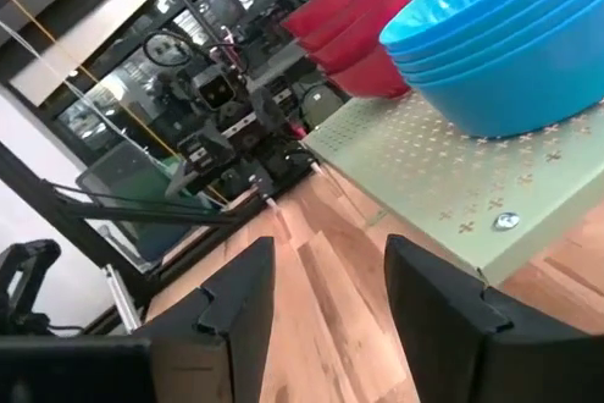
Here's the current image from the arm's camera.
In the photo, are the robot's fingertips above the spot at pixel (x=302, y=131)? no
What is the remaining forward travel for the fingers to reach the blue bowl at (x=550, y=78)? approximately 7.1 cm
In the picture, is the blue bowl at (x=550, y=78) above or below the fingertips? above
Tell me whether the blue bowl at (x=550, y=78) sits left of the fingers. no
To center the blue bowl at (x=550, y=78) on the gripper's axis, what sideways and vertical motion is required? right 9.4 cm, up 4.0 cm
